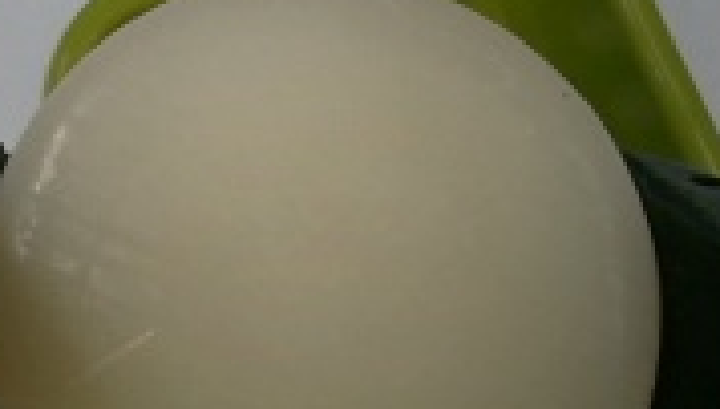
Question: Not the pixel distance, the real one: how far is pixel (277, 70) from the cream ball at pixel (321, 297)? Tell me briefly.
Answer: ~19 millimetres

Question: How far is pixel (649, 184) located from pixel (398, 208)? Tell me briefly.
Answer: roughly 31 millimetres

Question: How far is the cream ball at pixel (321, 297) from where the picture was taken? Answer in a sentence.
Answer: It's roughly 73 millimetres from the lens.

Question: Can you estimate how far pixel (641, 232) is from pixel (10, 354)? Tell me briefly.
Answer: 58 millimetres

